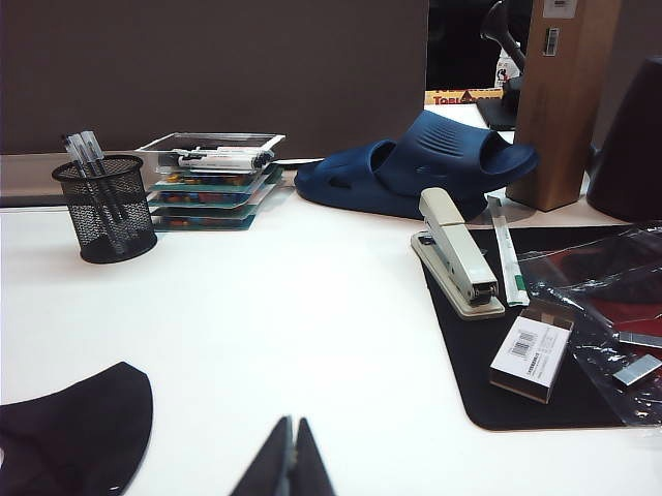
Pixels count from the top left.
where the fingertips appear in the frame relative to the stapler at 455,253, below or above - below
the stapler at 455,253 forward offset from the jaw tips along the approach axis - 28.4 cm
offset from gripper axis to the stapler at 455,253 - 10.6 cm right and 13.7 cm down
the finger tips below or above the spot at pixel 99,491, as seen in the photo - above
